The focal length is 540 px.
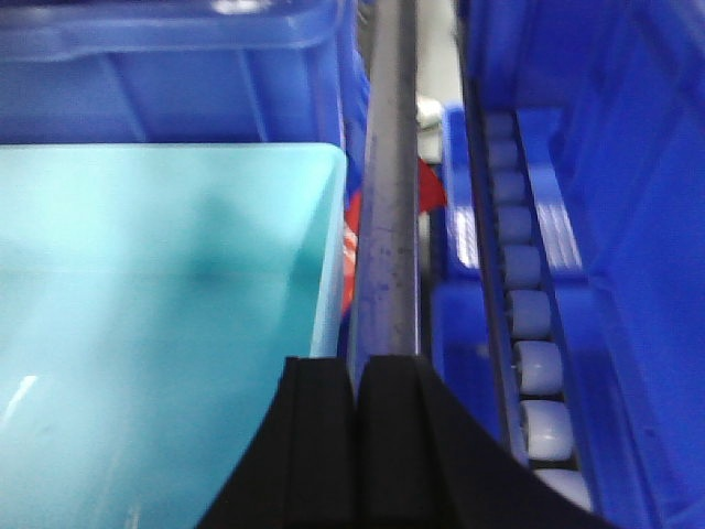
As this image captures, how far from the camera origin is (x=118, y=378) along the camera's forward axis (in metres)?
0.307

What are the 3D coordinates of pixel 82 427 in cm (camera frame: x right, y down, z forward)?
(-14.1, 9.5, 29.2)

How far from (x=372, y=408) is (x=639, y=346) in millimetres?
236

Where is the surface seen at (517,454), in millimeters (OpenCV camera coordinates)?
(94, 113, 299)

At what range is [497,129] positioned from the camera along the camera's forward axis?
439 millimetres

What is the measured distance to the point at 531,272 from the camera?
0.348 metres

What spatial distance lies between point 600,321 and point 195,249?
9.53 inches

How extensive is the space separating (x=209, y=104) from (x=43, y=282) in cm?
17.2

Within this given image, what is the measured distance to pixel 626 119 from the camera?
28.5cm

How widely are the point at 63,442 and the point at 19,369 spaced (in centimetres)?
6.0

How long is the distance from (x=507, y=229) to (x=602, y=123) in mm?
92

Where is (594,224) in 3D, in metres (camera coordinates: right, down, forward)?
(0.152, -0.015, 0.334)

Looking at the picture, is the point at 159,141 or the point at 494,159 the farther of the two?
the point at 494,159

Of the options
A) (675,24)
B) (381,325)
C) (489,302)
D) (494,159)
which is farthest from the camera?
(494,159)

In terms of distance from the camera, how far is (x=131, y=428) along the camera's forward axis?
289mm

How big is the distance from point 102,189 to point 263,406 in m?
0.153

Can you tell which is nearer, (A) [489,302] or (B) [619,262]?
(B) [619,262]

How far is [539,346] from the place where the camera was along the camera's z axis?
31.0cm

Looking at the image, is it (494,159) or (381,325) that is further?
(494,159)

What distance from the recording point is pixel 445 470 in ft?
0.245

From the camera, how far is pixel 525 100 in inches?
17.29

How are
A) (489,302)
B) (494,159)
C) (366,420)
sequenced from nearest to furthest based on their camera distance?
1. (366,420)
2. (489,302)
3. (494,159)

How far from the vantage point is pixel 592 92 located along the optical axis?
1.087 feet
